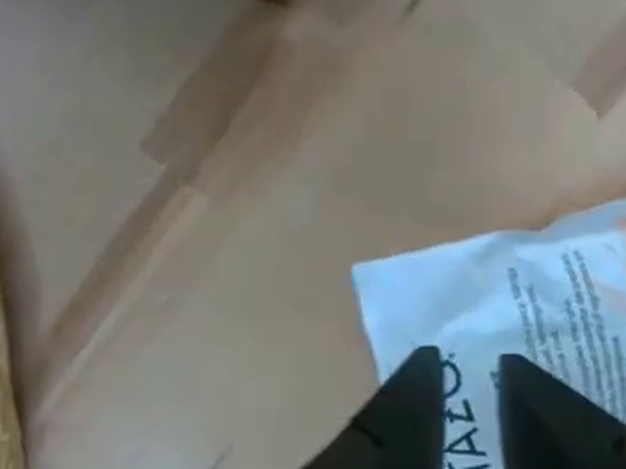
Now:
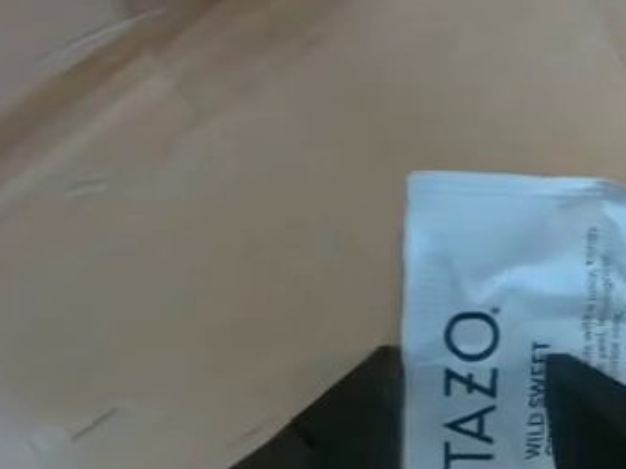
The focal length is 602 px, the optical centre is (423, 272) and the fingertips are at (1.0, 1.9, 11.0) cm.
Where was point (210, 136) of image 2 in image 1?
[242, 239]
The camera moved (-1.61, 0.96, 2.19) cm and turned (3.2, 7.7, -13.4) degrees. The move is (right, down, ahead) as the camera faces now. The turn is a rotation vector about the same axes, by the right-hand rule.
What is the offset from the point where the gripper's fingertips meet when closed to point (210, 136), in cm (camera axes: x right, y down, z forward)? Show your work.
Match in image 1: (242, 239)
Lens distortion: small
Without the rotation = (242, 239) rotated by (-3.2, -7.7, 13.4) degrees = (161, 219)
Disparity in y = 219 - 136 = 83 px
Pixels from centre = 219 - 272 = -53 px
Depth = (focal length * move down - pixels from centre * move ahead) / disparity = (602 * 0.96 - (-53) * 2.19) / 83 = (577.92 - (-116.07)) / 83 = 693.99 / 83 = 8.4 cm
Right of the camera = (x - centre x) * depth / focal length = (210 - 423) * 8.4 / 602 = -3.0 cm
Down from the camera = (y - centre y) * depth / focal length = (136 - 272) * 8.4 / 602 = -1.9 cm
Offset = (right, down, depth) - fingertips = (-3.0, -1.9, 8.4) - (1.0, 1.9, 11.0) = (-4.0, -3.8, -2.6) cm
Between the fingers? no
